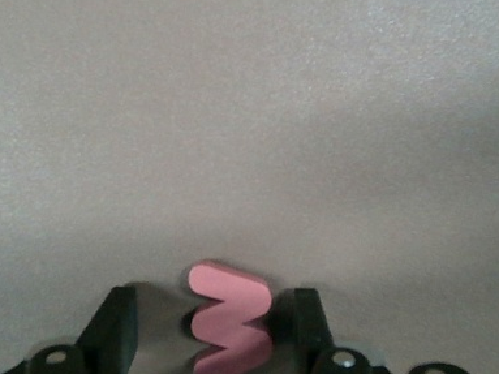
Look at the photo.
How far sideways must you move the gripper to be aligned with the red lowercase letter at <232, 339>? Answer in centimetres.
The side-to-side move that centers the gripper on the red lowercase letter at <232, 339> is 0.6 cm to the right.

